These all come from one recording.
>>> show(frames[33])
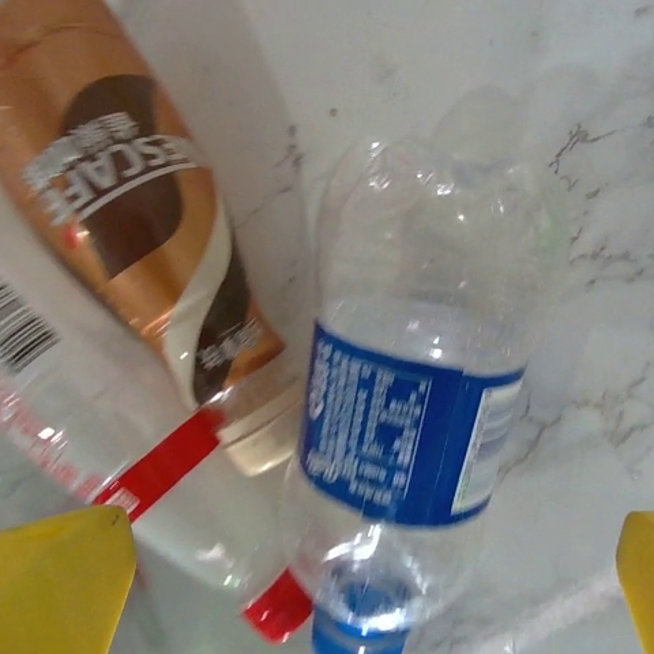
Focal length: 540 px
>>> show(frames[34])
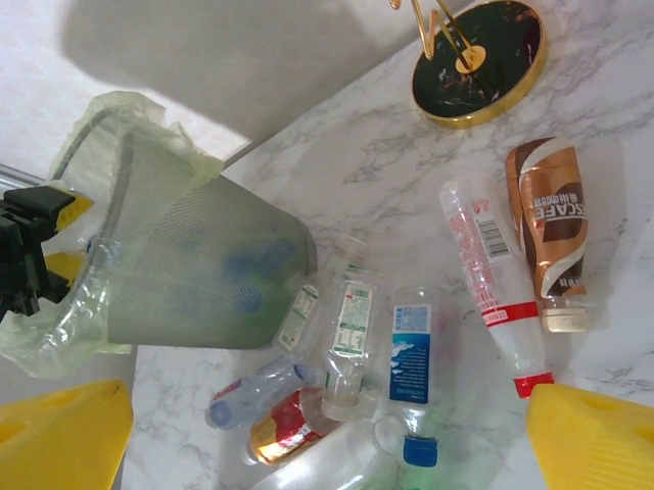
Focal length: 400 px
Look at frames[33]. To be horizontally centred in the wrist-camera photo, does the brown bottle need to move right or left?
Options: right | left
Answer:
right
